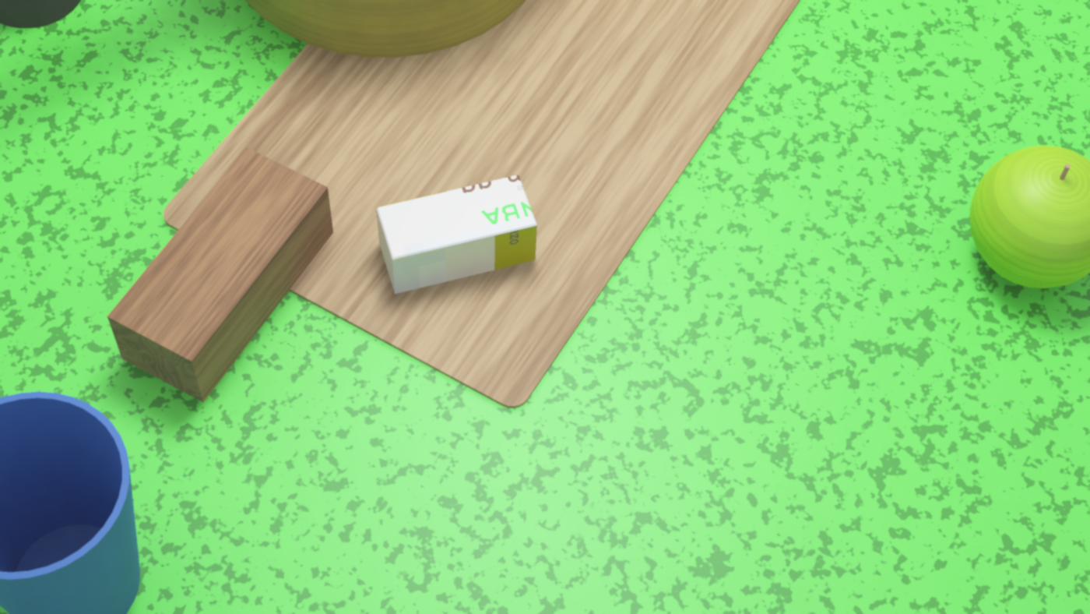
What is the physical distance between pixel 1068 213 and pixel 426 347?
0.324 meters

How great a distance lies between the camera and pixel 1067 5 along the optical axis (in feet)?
3.310

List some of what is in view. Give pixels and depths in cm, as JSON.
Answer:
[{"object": "box", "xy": [457, 234], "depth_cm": 86.8}]

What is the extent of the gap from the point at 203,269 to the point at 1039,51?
48.8 centimetres

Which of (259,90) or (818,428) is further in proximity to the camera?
(259,90)

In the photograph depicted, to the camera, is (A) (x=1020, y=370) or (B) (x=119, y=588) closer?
(B) (x=119, y=588)

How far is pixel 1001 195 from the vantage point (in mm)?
866

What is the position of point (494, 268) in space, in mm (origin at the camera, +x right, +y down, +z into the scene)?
(-26, -20, 895)

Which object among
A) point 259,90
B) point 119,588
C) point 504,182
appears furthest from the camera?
point 259,90

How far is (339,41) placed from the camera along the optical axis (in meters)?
0.961

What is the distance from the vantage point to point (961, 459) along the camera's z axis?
0.851m

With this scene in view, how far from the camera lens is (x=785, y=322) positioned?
35.00 inches

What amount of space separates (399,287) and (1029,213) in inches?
12.45

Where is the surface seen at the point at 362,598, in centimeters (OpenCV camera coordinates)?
(-8.4, 13.5, 80.3)

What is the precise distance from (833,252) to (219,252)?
0.317m

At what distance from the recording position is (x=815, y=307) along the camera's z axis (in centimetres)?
89.4

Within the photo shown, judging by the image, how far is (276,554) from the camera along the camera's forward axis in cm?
81.3

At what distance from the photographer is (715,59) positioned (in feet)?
3.202
